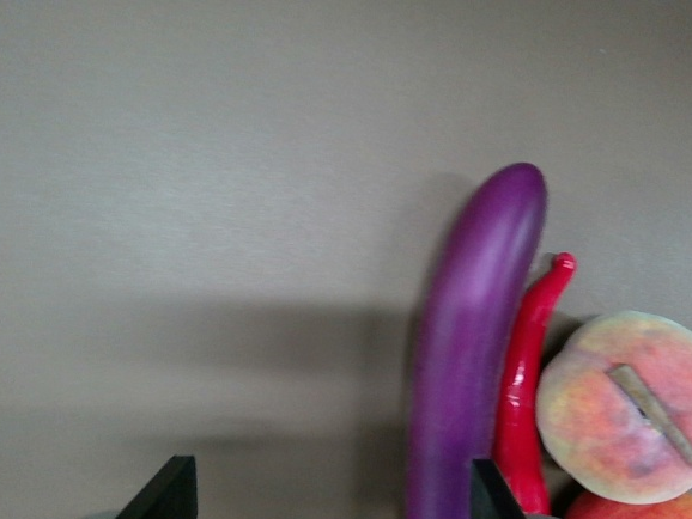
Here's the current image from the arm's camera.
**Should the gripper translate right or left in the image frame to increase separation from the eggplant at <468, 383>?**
Left.

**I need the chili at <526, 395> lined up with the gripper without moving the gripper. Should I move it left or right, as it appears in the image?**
Left.

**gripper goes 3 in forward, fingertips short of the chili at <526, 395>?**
No.

